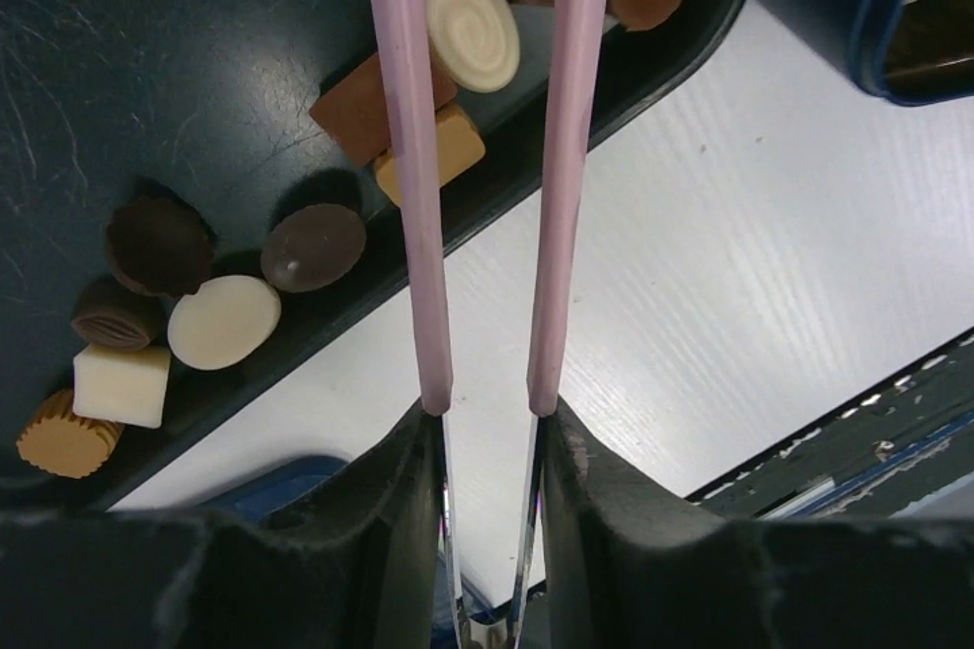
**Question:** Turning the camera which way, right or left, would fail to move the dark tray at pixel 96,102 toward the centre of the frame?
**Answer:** right

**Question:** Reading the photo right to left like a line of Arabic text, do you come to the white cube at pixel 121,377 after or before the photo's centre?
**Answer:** after

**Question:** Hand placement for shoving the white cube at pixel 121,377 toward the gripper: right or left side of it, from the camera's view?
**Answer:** left

